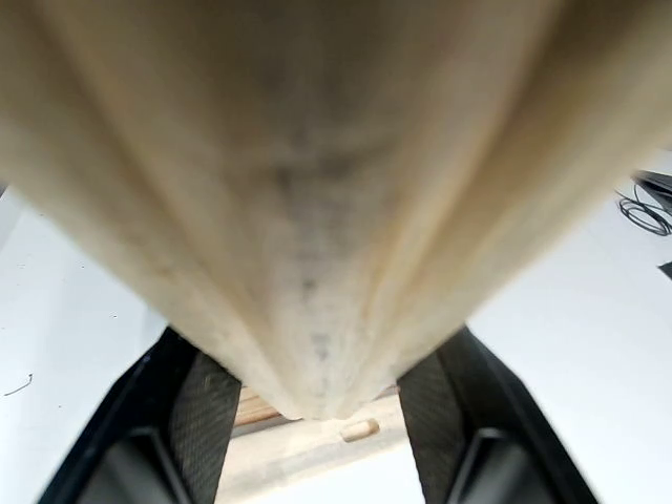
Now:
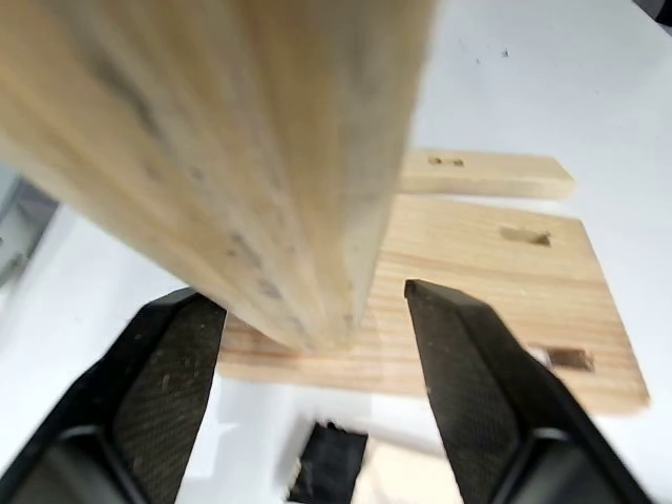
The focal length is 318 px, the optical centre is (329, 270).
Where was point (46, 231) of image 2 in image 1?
out of view
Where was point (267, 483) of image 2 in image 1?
out of view
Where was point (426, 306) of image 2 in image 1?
on the gripper
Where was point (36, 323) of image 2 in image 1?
out of view
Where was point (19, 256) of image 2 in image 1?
out of view
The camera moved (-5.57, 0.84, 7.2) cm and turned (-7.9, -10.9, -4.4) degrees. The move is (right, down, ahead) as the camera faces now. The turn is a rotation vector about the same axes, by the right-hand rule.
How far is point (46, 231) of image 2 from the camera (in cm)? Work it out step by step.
In image 1: out of view, so can't triangulate
Depth by eye ≈ 20.1 cm
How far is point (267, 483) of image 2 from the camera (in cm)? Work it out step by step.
In image 1: out of view, so can't triangulate
Depth by eye ≈ 14.9 cm
